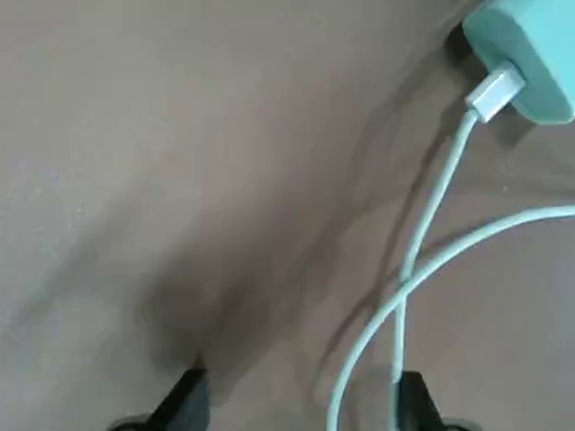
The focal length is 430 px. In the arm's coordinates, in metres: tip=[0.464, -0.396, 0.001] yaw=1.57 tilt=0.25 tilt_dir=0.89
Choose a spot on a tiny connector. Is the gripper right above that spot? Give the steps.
Tiny connector: at (493, 94)
Spot straight below the gripper: (303, 376)
Gap right in the image ≈ 0.058 m
Gap up in the image ≈ 0.099 m
Image right, in the arm's axes = (cos(yaw), sin(yaw)) = (cos(1.57), sin(1.57)) = (0.001, 1.000)
Image up, in the arm's axes = (-sin(yaw), cos(yaw)) = (-1.000, 0.001)
Move = gap right · image right + gap up · image up = 0.058 · (0.001, 1.000) + 0.099 · (-1.000, 0.001) = (-0.099, 0.058) m
Goal = tip + move = (0.464, -0.396) + (-0.099, 0.058) = (0.365, -0.338) m
Distance to move = √((-0.099)² + 0.058²) = 0.115 m
Lined up (within 0.02 m)? 0.115 ≥ 0.02, so no
